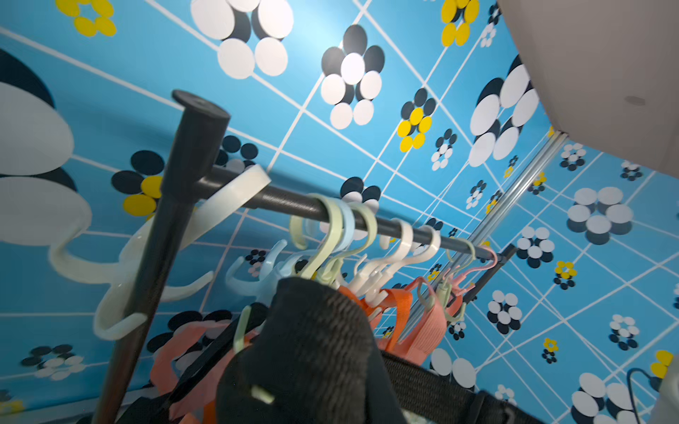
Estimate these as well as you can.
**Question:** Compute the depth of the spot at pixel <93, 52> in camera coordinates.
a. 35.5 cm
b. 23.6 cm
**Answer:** b.

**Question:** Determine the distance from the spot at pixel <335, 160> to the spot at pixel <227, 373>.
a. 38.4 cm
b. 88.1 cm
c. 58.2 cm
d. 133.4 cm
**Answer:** a.

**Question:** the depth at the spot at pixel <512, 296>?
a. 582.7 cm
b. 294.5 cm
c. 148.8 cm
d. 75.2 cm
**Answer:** d.

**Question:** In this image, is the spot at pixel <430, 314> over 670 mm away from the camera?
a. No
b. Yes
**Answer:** a.

